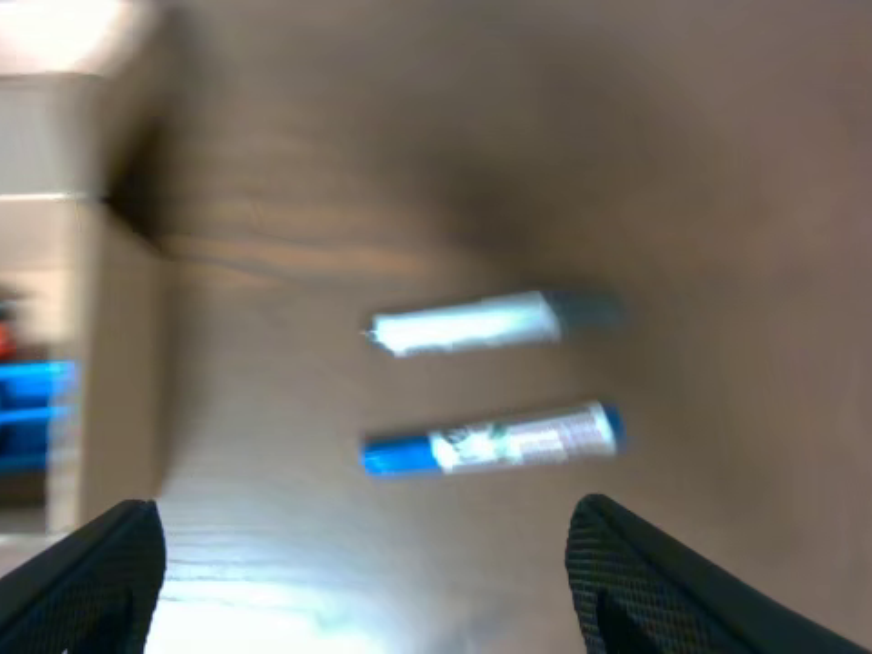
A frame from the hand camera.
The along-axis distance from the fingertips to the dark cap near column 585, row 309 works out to 9.3 inches.
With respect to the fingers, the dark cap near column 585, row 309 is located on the right.
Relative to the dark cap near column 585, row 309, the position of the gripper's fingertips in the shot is lower.
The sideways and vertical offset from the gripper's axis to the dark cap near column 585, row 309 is 5.0 inches to the right and 2.3 inches down.
